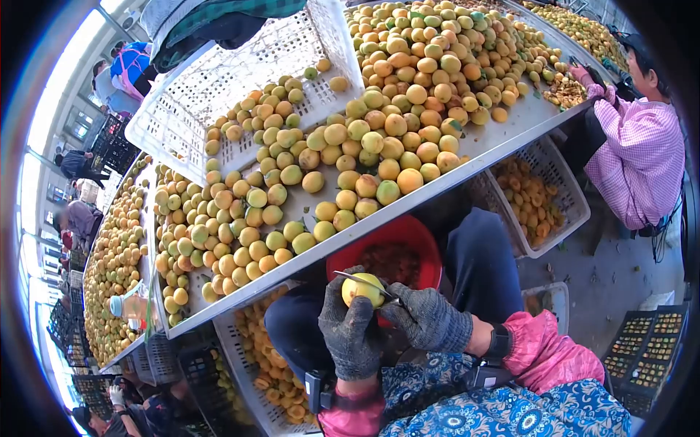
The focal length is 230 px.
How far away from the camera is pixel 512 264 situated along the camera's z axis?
31.4cm

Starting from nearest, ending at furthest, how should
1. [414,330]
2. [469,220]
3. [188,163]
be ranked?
[414,330], [469,220], [188,163]

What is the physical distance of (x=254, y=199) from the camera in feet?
1.51

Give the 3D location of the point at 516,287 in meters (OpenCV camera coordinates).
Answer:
(0.276, 0.096, 0.312)

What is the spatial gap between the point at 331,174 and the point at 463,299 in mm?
387

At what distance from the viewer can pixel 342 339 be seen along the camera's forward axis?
0.23 m

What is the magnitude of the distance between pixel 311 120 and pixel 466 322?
1.840ft

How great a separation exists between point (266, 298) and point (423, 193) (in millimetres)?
583

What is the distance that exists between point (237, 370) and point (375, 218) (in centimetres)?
70.8

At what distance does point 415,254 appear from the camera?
75.4cm

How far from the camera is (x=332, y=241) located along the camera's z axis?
1.302 ft

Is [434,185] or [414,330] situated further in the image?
[434,185]

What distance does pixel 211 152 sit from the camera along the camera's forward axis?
0.56 m

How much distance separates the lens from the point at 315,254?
0.40 meters

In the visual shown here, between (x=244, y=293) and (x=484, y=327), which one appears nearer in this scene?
(x=484, y=327)

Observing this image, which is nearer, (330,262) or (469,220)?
(469,220)

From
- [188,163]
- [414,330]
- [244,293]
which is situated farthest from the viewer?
[188,163]

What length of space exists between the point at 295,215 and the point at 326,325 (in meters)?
0.31

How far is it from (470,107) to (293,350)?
2.049 ft

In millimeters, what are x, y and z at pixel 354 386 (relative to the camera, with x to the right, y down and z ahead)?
(-5, 205, 247)

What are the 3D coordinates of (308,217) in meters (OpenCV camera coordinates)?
(-0.109, -0.032, 0.485)

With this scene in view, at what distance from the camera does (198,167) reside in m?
0.52

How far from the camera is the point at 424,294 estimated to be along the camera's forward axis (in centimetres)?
24.6
